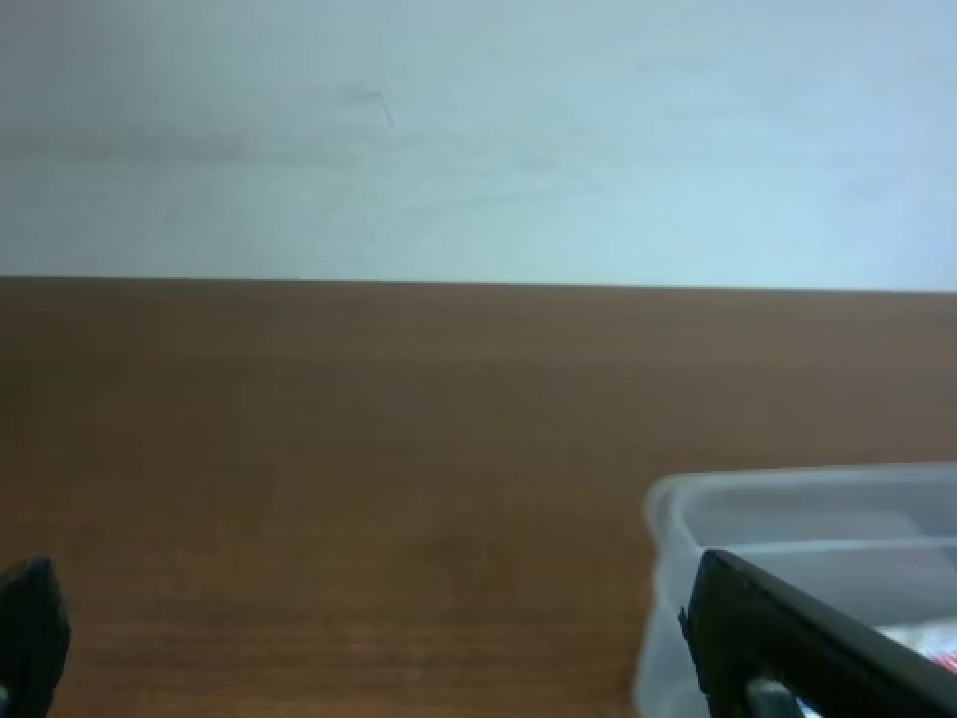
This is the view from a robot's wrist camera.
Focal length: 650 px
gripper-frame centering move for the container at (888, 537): 19.1 centimetres to the right, then 9.4 centimetres down
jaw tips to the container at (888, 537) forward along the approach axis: 11.8 centimetres
